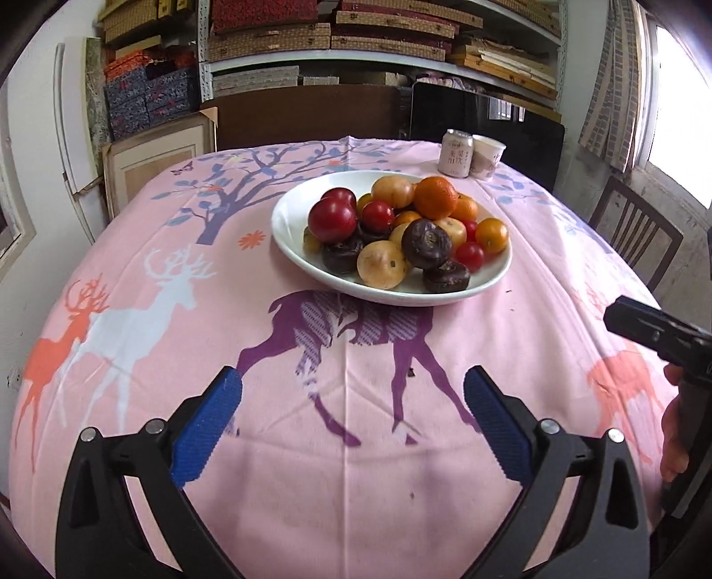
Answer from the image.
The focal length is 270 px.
The Euclidean distance from the counter at 134,248 to the white plate at 289,222 measures 22.0 cm.
Seen from the camera, the white plate at 289,222 lies at a depth of 28.2 cm.
distance from the spot at pixel 369,356 to the spot at pixel 329,424 is roughly 5.8 cm
